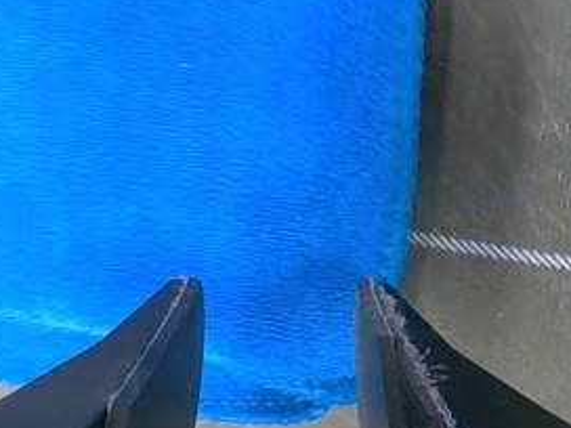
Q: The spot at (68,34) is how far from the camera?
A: 174 mm
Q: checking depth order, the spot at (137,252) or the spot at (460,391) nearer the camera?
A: the spot at (460,391)
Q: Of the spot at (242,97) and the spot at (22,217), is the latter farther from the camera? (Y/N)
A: Y
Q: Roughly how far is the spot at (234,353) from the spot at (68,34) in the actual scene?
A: 78 mm
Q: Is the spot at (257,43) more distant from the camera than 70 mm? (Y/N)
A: Y
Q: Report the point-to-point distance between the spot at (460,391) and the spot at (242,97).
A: 89 mm
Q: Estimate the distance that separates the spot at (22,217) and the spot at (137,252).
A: 31 mm
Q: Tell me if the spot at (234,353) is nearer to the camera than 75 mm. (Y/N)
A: N
